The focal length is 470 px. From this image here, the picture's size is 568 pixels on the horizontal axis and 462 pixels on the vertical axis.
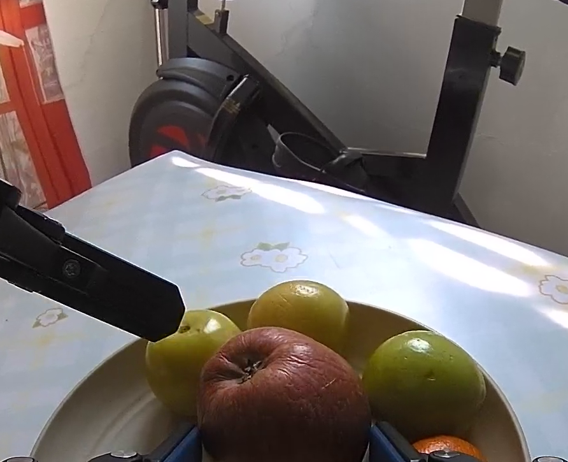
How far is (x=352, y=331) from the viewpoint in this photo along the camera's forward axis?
0.222 meters

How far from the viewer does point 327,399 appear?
0.408ft

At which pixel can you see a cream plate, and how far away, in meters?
(505, 417), 0.155 meters

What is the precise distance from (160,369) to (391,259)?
179 mm

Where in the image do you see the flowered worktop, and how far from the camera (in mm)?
(435, 269), 300 mm

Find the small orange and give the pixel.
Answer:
[447, 446]

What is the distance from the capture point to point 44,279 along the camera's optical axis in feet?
0.366

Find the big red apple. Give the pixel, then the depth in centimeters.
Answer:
[285,417], 12.0 centimeters

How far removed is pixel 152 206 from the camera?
447 millimetres

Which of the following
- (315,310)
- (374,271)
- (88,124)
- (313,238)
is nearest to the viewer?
(315,310)

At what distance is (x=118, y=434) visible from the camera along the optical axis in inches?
7.77

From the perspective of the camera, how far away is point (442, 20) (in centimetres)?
87.0

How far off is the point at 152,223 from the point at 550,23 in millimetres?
799

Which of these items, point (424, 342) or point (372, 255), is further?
point (372, 255)

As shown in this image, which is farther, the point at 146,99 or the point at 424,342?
the point at 146,99

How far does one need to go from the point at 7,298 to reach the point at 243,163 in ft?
2.128

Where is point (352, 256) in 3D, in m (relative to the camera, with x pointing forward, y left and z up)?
(0.325, -0.047, -0.017)

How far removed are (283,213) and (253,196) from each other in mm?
50

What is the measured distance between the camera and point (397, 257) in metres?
0.316

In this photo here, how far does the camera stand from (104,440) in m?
0.193

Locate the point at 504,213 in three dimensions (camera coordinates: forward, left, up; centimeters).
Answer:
(97.2, -48.2, 5.3)
